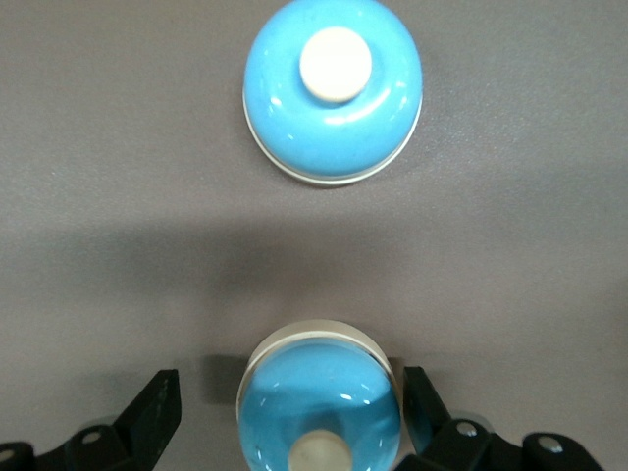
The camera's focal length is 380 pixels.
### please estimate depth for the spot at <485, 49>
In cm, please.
14.0

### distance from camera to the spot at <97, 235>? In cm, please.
15.1

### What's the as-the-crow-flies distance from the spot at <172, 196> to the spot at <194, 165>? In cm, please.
1.5

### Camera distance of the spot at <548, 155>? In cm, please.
14.3

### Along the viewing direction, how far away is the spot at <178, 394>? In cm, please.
14.7

